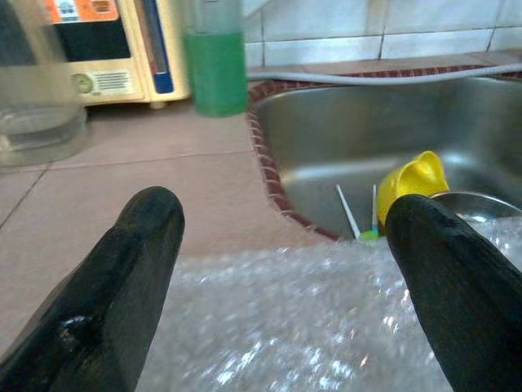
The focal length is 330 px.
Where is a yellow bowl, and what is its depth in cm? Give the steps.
Pixel: (421, 177)
Edges: (378, 204), (443, 166)
Apparent size = sqrt((443 - 378)**2 + (204 - 166)**2) = 75 px
Actual size ~ 10.1 cm
Distance = focal length * actual size / apparent size = 330 * 10.1 / 75 = 44.4 cm
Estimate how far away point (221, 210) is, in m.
0.23
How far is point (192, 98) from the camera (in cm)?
35.5
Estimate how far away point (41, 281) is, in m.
0.18
